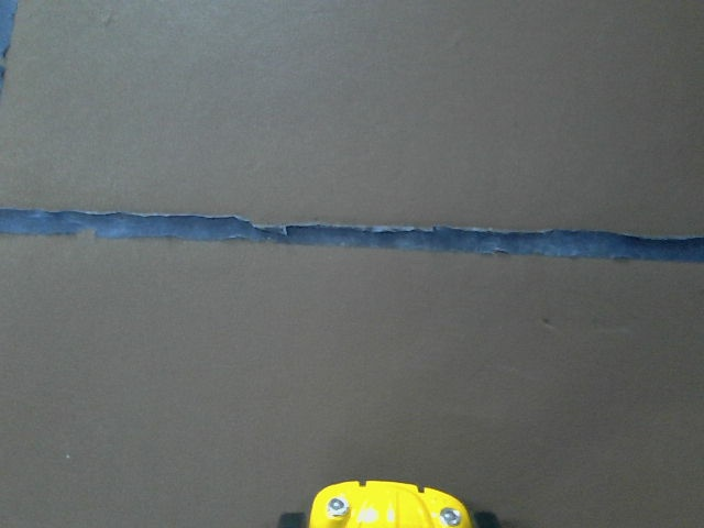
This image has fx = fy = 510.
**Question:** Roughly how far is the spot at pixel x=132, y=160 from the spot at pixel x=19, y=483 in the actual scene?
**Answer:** Roughly 11.5cm

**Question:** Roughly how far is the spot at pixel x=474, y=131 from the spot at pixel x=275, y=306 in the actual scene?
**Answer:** Roughly 9.5cm

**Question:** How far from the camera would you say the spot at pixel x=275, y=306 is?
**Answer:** Roughly 17.5cm

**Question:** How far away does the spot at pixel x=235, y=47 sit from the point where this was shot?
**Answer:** Roughly 19.2cm

